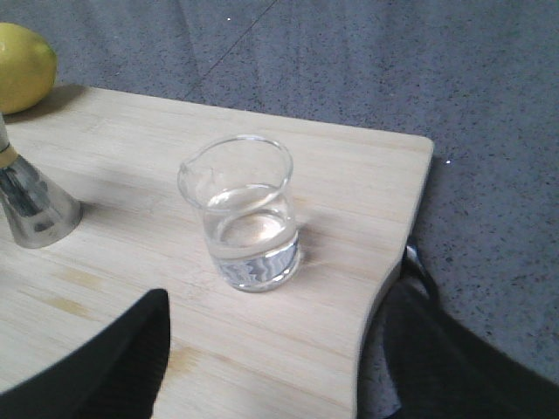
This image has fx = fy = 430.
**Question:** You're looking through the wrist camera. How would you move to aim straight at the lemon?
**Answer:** Getting the TCP in line with the lemon takes 189 millimetres left and 57 millimetres up.

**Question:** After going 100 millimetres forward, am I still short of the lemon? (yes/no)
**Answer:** yes

